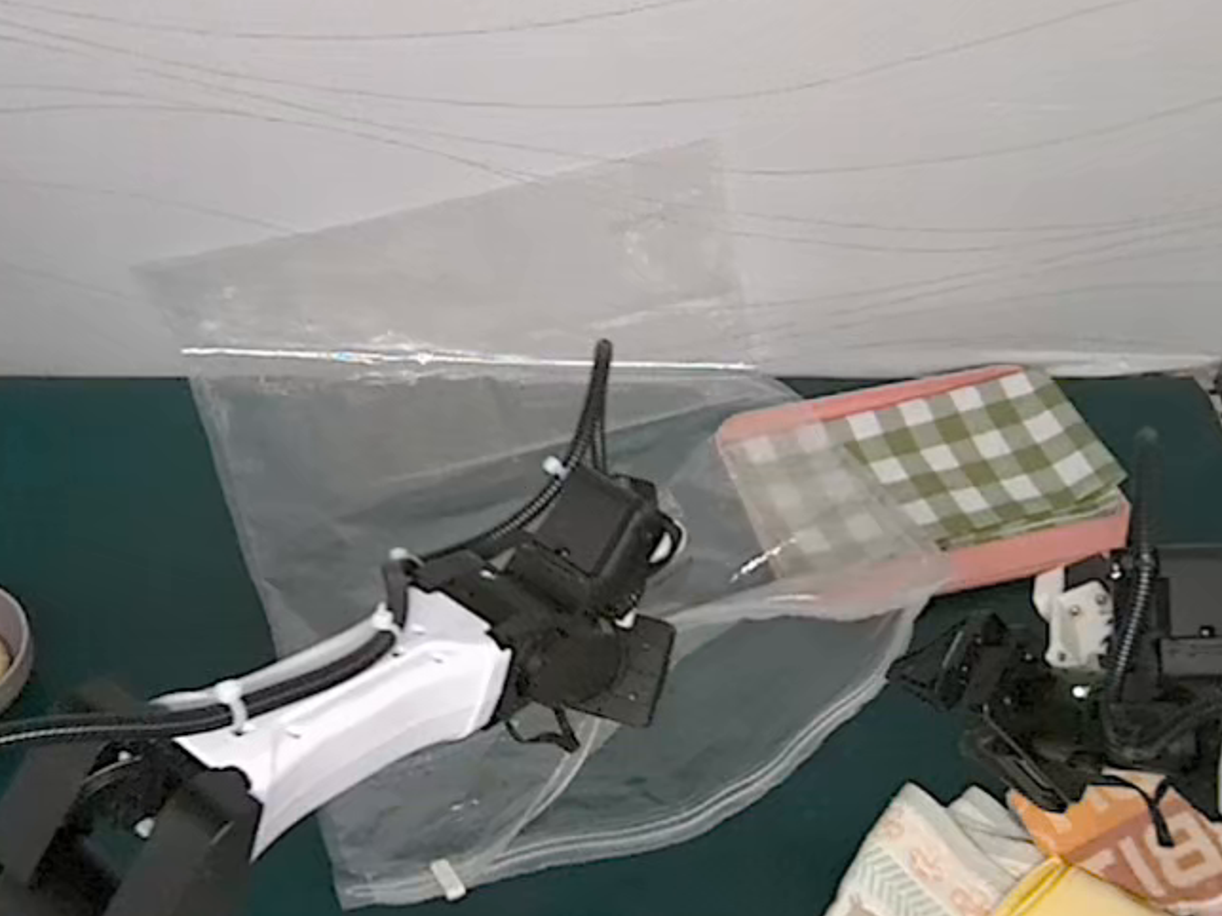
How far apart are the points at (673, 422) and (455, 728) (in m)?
0.580
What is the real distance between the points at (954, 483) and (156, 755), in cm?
81.6
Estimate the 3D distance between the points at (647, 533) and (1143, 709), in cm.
26.7
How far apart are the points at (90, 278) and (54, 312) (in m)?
0.059
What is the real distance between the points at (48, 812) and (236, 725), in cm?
7.5
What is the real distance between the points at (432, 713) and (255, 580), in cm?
48.7
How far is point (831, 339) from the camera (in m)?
1.246
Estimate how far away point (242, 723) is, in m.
0.541
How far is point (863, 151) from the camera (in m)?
1.103
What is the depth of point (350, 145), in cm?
109.5
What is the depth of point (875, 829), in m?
0.930
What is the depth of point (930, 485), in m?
1.163
